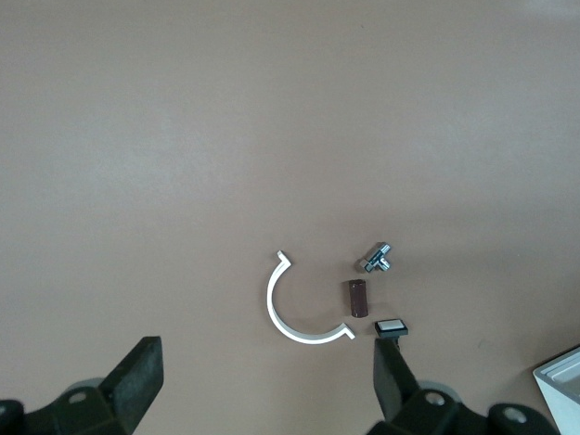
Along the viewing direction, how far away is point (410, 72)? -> 61.0 cm.
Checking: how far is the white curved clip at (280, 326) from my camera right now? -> Roughly 61.9 cm from the viewpoint.
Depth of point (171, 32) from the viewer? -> I'd say 58.8 cm.
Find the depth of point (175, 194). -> Around 61.2 cm.
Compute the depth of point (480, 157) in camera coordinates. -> Maybe 62.8 cm.
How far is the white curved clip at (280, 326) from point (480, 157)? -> It comes to 45.7 cm.
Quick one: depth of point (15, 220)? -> I'd say 60.3 cm.
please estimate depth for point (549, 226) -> Close to 64.6 cm.
